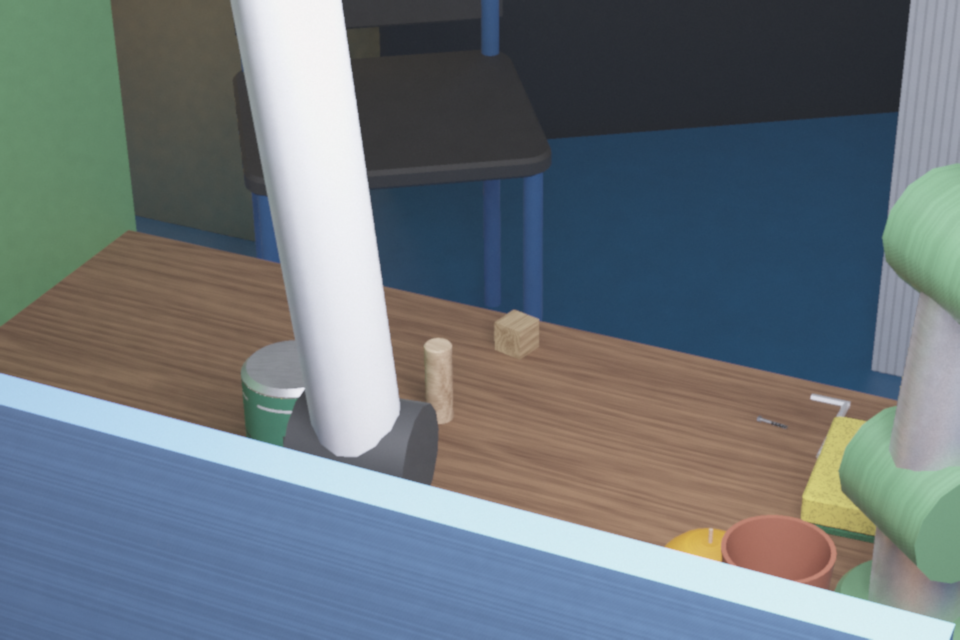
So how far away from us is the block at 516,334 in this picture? The depth at the block at 516,334 is 1.57 meters.
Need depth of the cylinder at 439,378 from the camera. In camera coordinates, the cylinder at 439,378 has a depth of 1.47 meters.
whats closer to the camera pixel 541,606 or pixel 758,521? Comparing how far pixel 541,606 and pixel 758,521 are from the camera, the nearer is pixel 541,606.
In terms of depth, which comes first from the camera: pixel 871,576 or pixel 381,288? Between pixel 381,288 and pixel 871,576, the nearer to the camera turns out to be pixel 381,288.
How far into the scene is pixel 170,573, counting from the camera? Relative to the camera, pixel 170,573 sits at a depth of 0.82 meters.
